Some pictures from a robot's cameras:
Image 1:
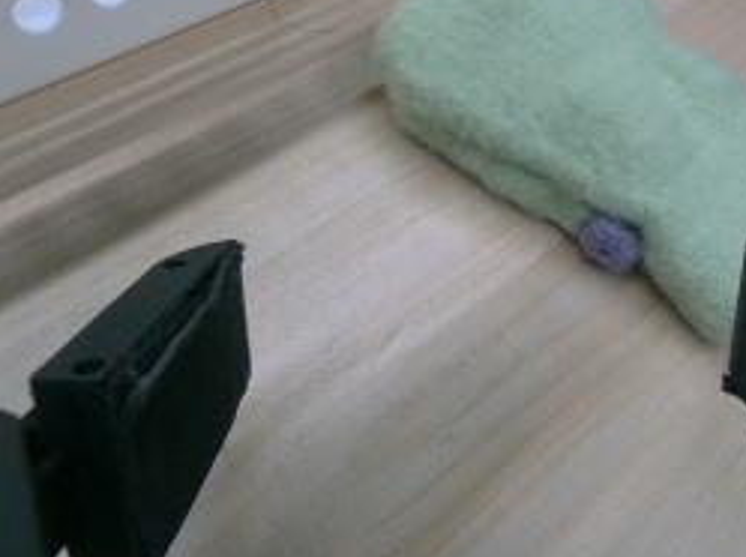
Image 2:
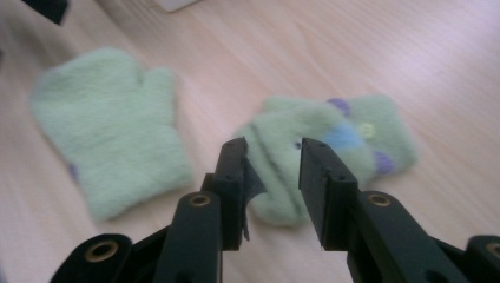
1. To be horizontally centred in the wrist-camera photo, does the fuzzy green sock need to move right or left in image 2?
right
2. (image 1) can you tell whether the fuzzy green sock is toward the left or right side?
right
